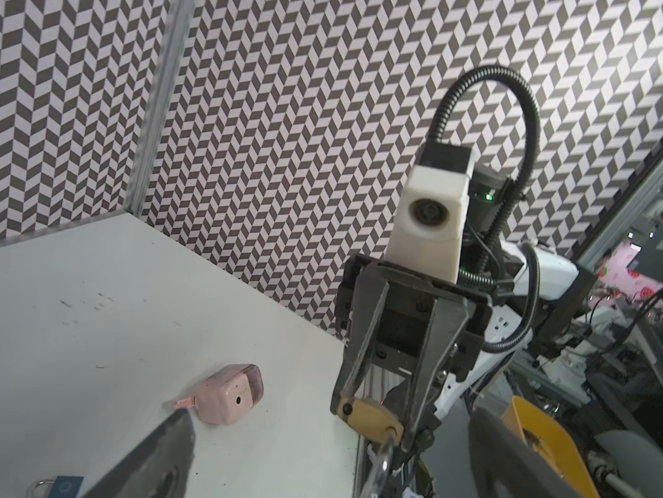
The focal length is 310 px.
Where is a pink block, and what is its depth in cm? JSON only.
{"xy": [229, 394], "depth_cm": 43.0}
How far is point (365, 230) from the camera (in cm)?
77.2
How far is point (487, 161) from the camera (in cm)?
67.6
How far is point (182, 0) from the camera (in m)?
0.651
